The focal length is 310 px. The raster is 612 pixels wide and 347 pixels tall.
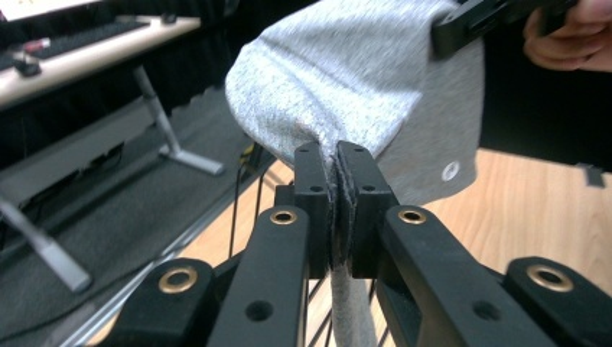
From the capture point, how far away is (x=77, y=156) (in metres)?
1.424

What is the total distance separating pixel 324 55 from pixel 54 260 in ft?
5.277

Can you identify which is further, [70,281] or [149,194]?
[149,194]

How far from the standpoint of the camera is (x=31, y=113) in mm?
800

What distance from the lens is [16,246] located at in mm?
1434

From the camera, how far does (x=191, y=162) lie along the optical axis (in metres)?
1.753

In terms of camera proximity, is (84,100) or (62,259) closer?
(62,259)

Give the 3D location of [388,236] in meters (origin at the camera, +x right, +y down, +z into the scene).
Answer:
(0.019, 0.014, 0.072)

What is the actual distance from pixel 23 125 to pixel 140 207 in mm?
656

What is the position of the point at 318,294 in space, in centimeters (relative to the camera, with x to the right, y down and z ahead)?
(1.5, 14.6, 37.9)

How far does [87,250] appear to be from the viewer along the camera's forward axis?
53.70 inches

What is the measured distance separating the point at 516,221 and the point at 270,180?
1.247 feet

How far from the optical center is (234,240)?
0.462 metres

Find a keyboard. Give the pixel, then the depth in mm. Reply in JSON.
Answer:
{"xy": [87, 44], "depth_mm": 1185}

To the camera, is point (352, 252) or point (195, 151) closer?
point (352, 252)

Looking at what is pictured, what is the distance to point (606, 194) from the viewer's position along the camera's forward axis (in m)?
0.445

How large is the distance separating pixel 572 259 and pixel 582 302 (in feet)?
1.411

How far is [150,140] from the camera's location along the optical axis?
206.7 centimetres

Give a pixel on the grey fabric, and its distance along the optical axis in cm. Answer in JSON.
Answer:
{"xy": [361, 87], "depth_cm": 17.2}
